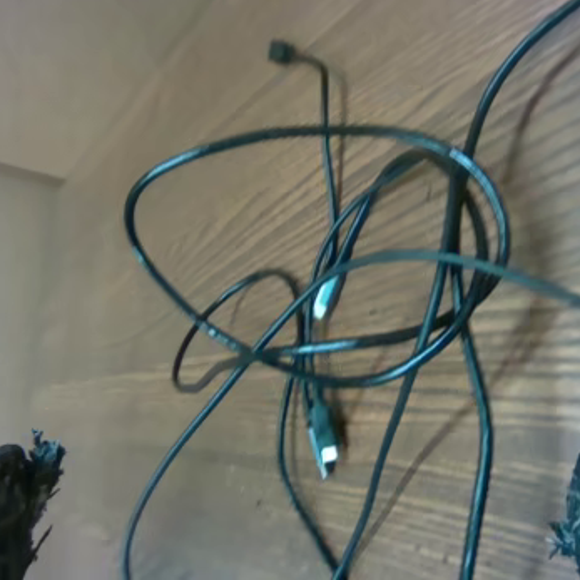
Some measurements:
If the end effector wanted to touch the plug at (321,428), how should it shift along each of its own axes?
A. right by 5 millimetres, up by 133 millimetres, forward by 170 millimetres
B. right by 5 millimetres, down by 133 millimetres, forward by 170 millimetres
B

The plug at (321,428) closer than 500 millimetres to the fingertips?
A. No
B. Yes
B

